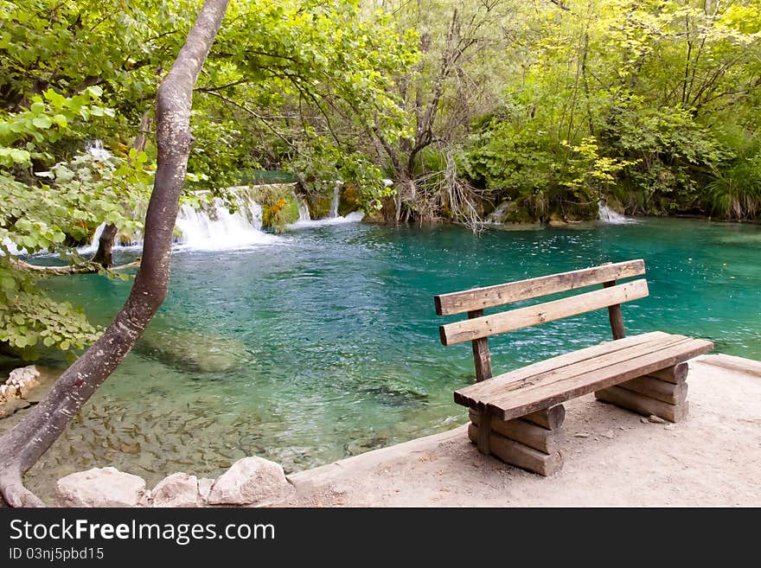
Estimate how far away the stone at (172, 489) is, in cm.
342.1
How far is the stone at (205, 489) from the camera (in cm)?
351.2
